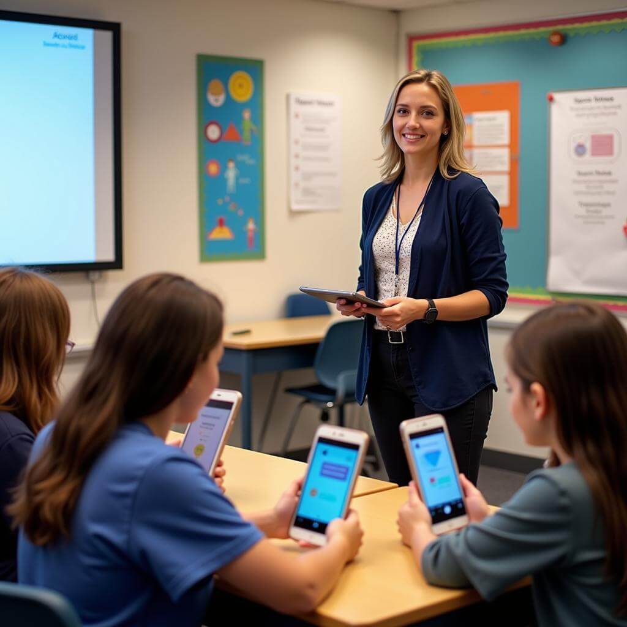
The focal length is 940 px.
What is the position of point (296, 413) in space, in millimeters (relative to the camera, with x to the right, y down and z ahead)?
(-96, 549, 5168)

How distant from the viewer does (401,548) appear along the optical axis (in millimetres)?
1796

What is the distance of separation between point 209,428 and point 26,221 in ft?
8.21

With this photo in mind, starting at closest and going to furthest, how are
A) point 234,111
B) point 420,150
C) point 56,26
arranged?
point 420,150 → point 56,26 → point 234,111

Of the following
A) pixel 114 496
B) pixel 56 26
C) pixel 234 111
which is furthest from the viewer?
pixel 234 111

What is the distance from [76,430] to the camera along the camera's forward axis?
144cm

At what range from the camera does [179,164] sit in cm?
492

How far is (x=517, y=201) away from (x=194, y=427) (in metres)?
3.45

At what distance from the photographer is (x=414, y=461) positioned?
1734 millimetres

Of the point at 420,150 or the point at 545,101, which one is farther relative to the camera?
the point at 545,101

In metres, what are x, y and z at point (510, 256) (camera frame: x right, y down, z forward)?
(1.10, -0.32, 5.26)

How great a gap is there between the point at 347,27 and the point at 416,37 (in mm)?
433

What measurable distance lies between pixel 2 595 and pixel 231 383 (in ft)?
13.2

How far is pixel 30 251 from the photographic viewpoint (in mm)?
4312

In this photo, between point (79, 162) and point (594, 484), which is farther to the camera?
point (79, 162)

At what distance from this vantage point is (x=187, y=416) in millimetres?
1580

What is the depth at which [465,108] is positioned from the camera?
5.39 meters

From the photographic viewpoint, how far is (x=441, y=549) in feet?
5.24

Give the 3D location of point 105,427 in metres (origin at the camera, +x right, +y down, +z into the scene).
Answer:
(-0.32, 0.17, 1.44)

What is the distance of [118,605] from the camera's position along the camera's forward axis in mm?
1420

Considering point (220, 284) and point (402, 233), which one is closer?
point (402, 233)

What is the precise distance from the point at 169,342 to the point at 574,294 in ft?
12.8

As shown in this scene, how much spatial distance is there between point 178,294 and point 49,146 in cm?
313
